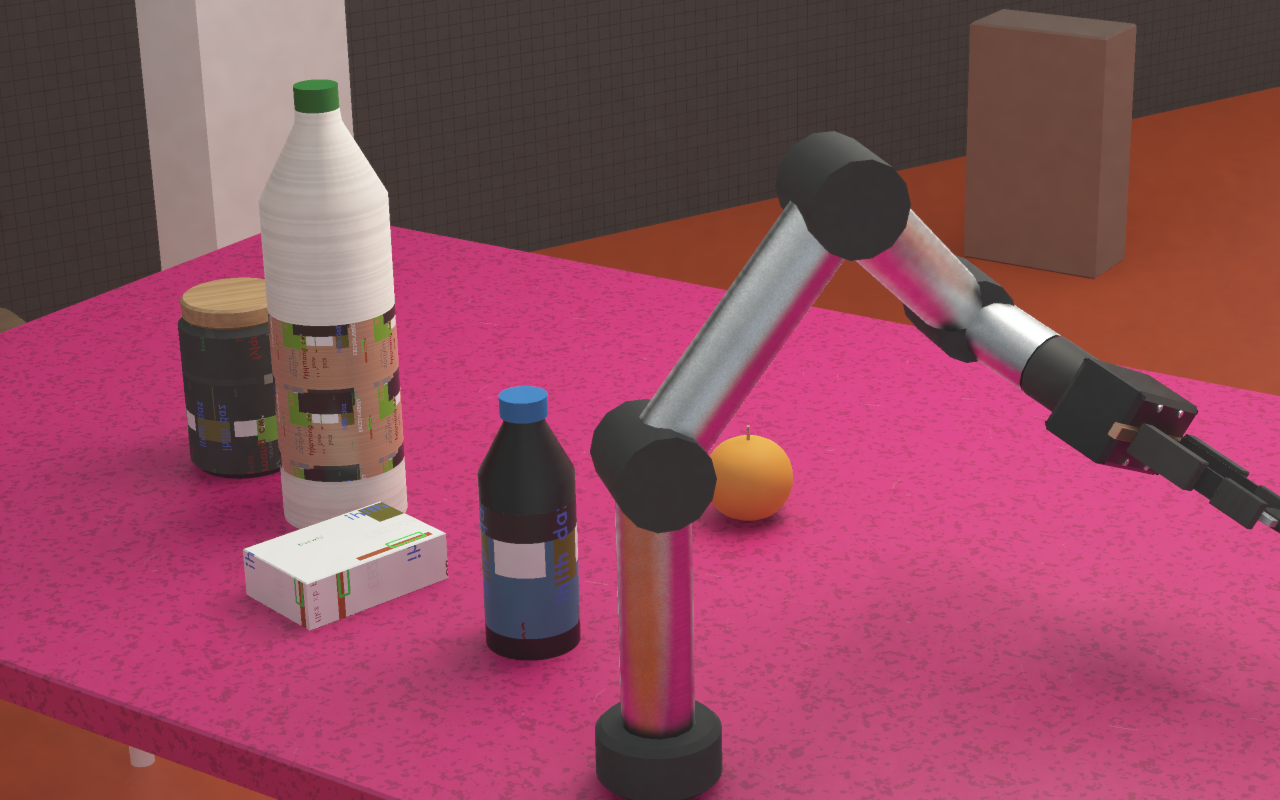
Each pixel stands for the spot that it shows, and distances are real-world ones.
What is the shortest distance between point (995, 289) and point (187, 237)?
6.216ft

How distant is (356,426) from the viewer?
1681 millimetres

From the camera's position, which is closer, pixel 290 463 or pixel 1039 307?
pixel 290 463

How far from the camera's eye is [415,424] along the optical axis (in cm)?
189.7

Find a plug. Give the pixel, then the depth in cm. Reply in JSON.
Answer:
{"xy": [1271, 518], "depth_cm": 141.9}

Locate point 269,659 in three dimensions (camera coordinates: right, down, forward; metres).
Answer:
(-0.233, 0.163, 1.533)

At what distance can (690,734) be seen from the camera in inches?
53.55

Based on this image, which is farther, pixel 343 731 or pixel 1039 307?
pixel 1039 307

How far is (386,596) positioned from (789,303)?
44.1 cm

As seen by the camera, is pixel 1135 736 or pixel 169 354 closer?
pixel 1135 736

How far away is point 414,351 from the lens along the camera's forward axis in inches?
80.77

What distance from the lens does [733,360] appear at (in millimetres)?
1287

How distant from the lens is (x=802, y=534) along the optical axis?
1690mm

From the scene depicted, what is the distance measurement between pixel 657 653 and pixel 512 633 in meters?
0.203

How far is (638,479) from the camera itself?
128.6 cm

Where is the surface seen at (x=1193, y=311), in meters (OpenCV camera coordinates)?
(0.971, -0.155, 4.280)

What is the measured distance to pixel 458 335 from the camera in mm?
2086

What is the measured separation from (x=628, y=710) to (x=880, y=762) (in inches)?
6.02
